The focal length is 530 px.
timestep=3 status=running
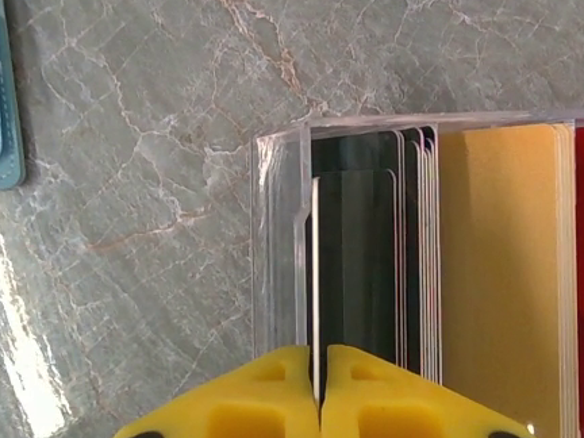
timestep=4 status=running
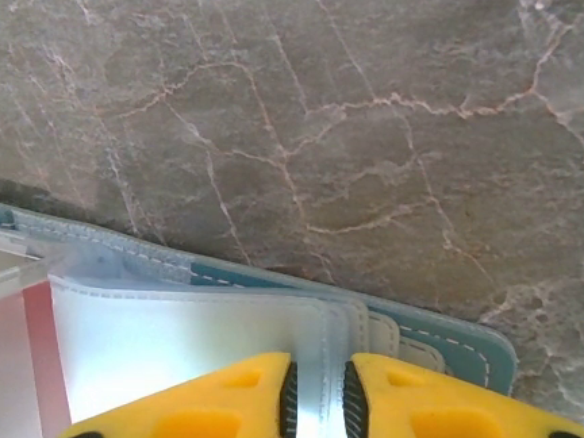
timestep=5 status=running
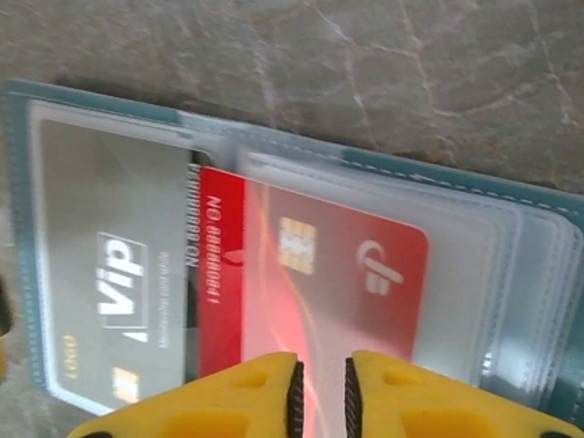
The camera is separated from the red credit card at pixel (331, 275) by 11 centimeters.
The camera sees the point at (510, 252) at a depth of 9 centimeters.
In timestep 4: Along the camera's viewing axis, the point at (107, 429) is 7 centimeters out.
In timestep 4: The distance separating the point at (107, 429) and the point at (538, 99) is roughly 7 centimeters.
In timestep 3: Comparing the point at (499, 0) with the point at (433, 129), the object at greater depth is the point at (499, 0).
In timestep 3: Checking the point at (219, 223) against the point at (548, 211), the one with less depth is the point at (548, 211).
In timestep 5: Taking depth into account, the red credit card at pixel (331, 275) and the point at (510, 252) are 4 centimeters apart.
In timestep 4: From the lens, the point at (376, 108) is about 8 centimeters away.
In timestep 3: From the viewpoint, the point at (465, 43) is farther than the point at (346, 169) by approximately 4 centimeters.
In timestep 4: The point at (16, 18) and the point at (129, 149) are 3 centimeters apart.
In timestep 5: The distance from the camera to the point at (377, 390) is 8 centimeters.
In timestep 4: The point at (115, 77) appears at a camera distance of 10 centimeters.
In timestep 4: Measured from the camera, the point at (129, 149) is 10 centimeters away.
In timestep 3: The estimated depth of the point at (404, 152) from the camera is 13 centimeters.
